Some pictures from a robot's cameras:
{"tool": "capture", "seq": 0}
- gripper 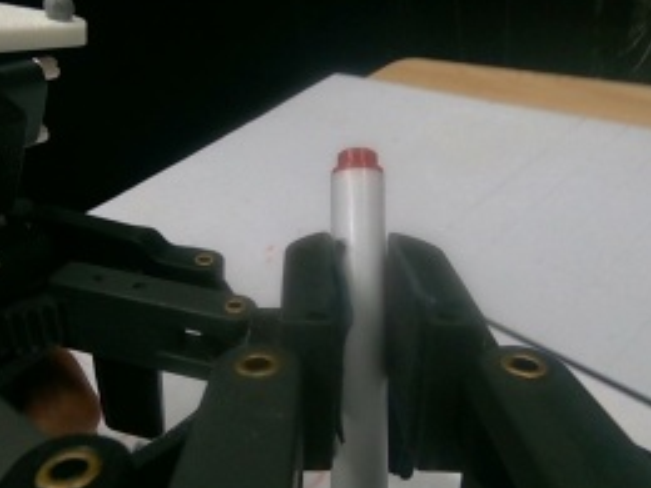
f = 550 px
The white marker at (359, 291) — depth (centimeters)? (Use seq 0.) 9.2 cm
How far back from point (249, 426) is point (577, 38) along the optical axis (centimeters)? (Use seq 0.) 150.4 cm
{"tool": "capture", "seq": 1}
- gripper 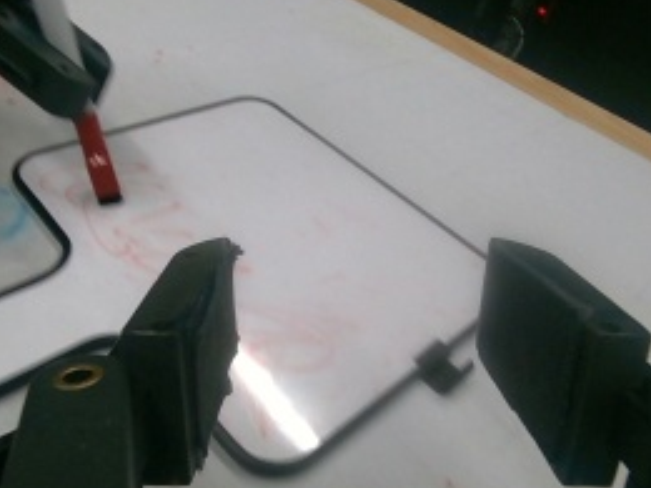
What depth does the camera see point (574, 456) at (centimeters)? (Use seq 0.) 5.4 cm
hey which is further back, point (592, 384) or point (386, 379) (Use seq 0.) point (592, 384)
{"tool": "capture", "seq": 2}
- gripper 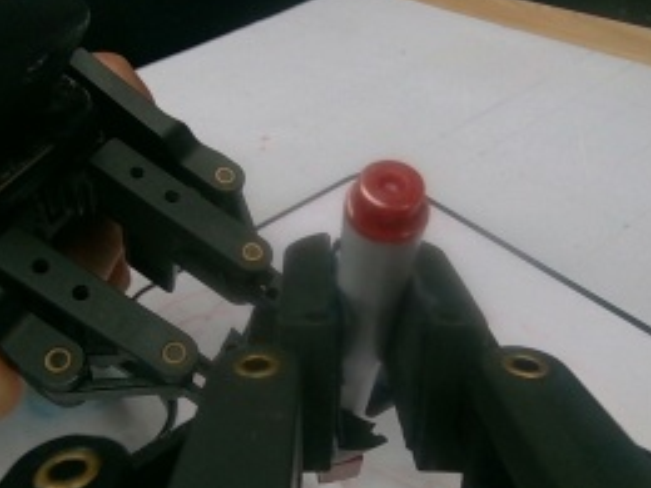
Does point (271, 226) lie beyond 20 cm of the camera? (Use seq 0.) yes
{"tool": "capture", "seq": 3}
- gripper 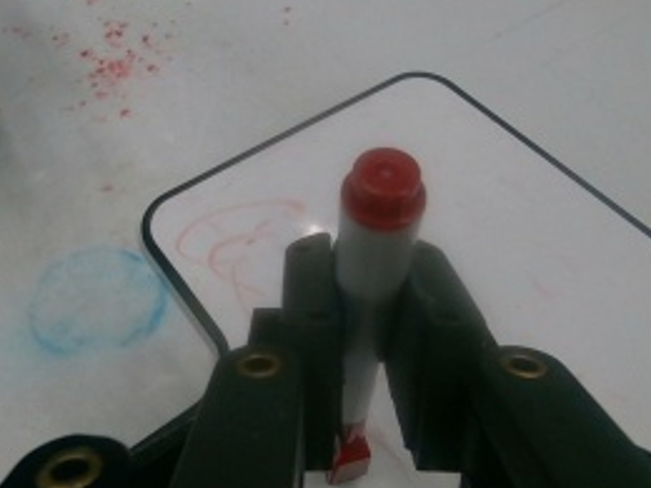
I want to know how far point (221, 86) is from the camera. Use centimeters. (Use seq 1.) 35.7 cm
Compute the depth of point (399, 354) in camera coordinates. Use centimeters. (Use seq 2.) 8.9 cm
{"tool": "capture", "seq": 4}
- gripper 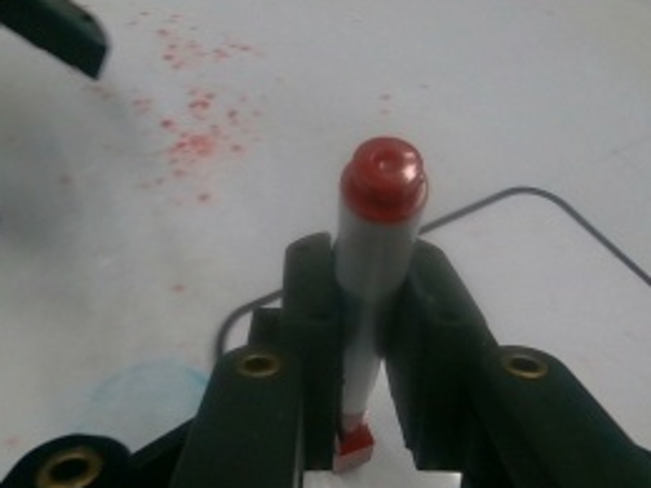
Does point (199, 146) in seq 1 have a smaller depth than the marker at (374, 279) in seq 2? no
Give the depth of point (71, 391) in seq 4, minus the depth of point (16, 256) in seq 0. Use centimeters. 4.2 cm
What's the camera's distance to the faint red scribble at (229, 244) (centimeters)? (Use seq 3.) 20.3 cm
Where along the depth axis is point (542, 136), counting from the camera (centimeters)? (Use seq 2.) 32.2 cm
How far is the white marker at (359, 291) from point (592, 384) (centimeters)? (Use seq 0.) 16.9 cm
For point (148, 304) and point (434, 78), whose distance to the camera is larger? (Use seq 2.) point (434, 78)
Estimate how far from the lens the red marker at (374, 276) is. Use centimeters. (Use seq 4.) 8.6 cm
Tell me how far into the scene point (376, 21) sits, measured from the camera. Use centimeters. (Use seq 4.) 32.1 cm
